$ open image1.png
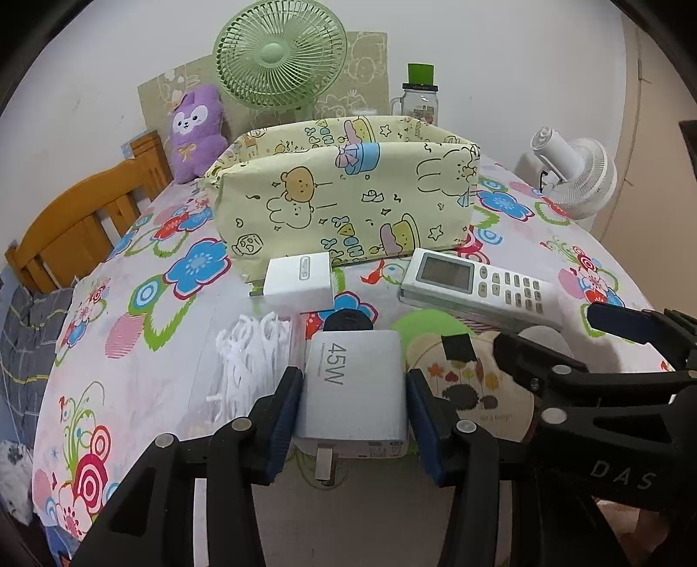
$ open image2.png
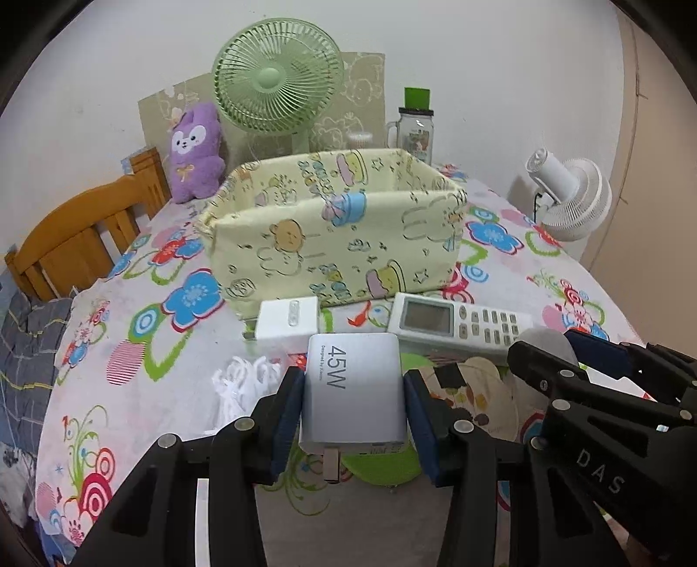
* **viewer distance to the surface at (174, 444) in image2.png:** 2.4 in
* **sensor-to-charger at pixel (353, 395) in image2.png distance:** 4.2 in
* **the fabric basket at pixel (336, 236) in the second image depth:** 7.0 in
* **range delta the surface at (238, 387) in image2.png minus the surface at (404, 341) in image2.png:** -1.1 in
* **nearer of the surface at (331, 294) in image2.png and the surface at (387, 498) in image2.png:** The surface at (387, 498) in image2.png
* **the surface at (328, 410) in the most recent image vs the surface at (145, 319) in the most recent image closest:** The surface at (328, 410) in the most recent image
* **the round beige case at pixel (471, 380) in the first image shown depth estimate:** 5.0 in
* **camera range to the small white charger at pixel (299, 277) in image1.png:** 6.9 in
